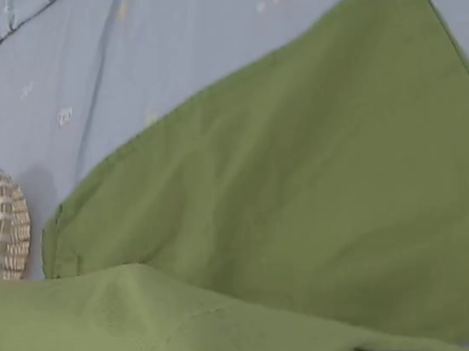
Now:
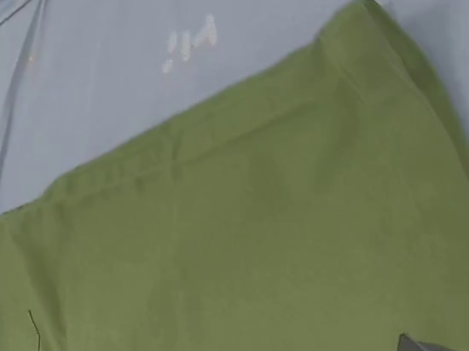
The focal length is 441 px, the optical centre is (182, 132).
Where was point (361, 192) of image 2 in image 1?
[397, 63]
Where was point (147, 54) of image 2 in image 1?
[241, 0]
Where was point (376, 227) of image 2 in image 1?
[406, 80]
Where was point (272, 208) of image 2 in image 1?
[344, 77]
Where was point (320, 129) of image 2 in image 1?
[372, 32]
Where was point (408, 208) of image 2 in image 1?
[424, 69]
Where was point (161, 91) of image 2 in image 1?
[255, 22]
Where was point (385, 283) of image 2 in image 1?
[413, 108]
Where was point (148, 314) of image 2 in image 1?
[258, 152]
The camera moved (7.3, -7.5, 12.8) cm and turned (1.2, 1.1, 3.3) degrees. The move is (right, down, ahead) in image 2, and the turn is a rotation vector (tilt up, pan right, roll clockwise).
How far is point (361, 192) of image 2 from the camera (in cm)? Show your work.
Same point in image 1: (397, 63)
Lens distortion: too large to triangulate
Depth ≈ 17.0 cm
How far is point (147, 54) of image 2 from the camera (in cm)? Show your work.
Same point in image 1: (241, 0)
Lens distortion: small
With the camera's turn undone = (241, 0) rotated by (-1.2, -1.1, -3.3) degrees = (225, 7)
Shift in x = 225 - 147 = 78 px
Pixels from centre = 225 - 182 = 43 px
Depth = (focal length · move right - pixels from centre · move ahead) / shift = (441 · 7.3 - 43 · 12.8) / 78 = (3219.3 - 550.4) / 78 = 2668.9 / 78 = 34.2 cm
